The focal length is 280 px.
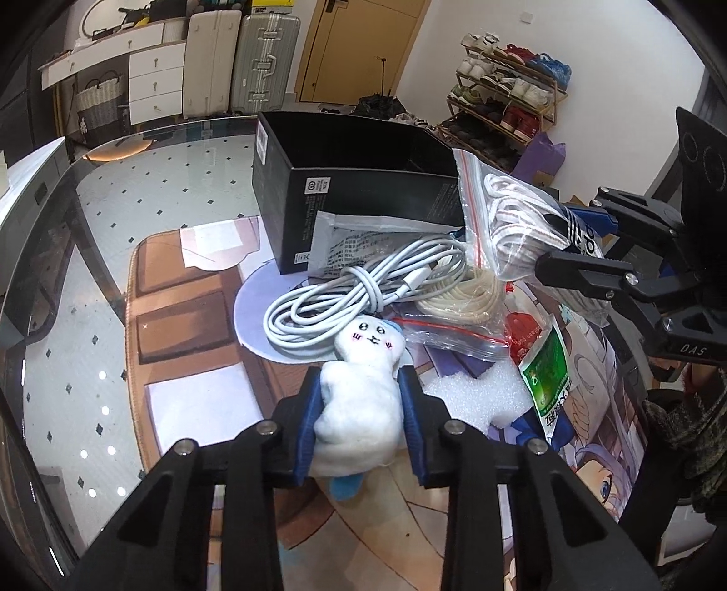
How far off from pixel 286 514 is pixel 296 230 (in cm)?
14.5

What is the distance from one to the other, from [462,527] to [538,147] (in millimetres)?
1550

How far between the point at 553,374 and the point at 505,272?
4.52 inches

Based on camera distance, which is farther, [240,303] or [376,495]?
[240,303]

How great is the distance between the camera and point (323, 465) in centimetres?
8.7

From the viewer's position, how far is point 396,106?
185.1 cm

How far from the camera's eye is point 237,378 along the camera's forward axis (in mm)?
128

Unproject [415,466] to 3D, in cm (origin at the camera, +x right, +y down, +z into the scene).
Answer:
(1.7, 5.1, 7.5)

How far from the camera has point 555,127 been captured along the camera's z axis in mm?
1071

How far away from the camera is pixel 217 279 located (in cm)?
15.9

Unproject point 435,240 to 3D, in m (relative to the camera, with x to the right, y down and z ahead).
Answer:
(0.043, -0.036, 0.157)

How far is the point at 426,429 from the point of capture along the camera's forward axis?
0.079 m

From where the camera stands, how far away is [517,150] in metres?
1.331

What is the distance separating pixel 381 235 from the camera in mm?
143

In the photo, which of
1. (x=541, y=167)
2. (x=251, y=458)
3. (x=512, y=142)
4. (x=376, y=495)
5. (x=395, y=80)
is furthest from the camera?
(x=395, y=80)

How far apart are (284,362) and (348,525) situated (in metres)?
0.090

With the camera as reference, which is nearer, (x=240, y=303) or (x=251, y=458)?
(x=251, y=458)
